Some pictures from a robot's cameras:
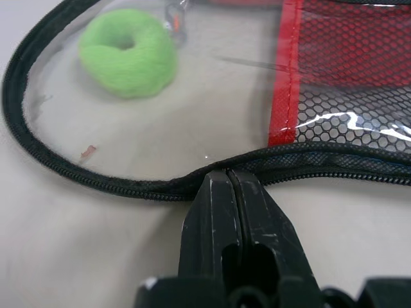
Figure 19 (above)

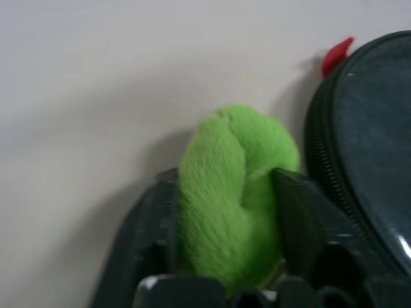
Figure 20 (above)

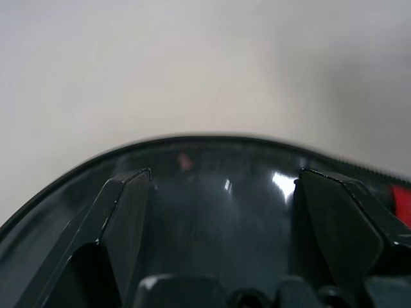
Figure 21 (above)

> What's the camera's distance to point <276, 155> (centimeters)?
Roughly 11.0cm
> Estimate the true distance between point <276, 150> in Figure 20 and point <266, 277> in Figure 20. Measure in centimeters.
Roughly 4.7cm
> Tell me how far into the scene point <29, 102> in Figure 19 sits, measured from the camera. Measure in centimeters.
Roughly 12.8cm
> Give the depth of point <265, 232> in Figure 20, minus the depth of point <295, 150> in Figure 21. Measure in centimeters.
-2.7cm
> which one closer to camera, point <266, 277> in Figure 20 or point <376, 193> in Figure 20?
Point <266, 277> in Figure 20
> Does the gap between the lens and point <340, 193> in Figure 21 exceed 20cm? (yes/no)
No
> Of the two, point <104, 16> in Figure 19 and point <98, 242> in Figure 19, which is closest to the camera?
Point <98, 242> in Figure 19
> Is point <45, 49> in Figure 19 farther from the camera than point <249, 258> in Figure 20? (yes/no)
Yes
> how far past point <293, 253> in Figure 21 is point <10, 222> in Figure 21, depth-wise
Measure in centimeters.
Roughly 2.3cm
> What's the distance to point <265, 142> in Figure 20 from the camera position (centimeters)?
Roughly 10.0cm
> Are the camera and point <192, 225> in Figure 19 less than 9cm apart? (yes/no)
Yes
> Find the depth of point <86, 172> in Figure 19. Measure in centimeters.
Roughly 10.4cm
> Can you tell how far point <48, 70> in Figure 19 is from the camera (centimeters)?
Roughly 13.7cm
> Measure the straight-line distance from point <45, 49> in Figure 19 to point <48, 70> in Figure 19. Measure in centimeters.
Roughly 1.4cm
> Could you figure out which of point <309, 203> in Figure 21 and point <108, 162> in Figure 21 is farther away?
Point <108, 162> in Figure 21
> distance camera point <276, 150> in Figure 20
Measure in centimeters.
Roughly 10.2cm
